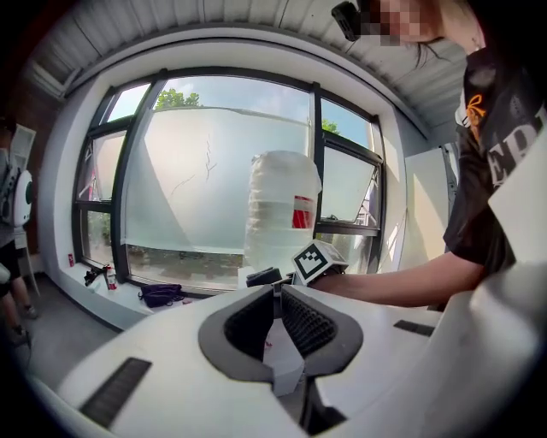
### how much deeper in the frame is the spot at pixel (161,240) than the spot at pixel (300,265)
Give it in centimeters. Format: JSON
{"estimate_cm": 62.0}

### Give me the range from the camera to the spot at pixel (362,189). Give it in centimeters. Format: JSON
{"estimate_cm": 119.6}

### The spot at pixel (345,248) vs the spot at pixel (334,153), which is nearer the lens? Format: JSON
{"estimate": "spot at pixel (334,153)"}

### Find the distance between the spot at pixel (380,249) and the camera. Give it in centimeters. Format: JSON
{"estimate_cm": 119.5}

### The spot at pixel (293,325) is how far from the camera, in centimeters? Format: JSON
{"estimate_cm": 8.1}

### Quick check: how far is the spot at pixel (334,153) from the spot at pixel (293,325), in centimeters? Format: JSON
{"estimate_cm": 136.0}

